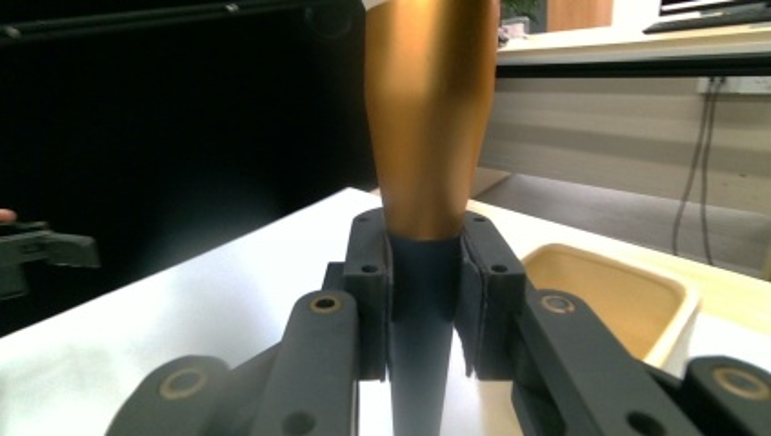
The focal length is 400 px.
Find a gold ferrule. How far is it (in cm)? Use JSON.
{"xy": [431, 37], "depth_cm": 6.0}
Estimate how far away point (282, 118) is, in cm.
131.7
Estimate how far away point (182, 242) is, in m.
1.193
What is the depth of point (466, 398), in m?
0.267
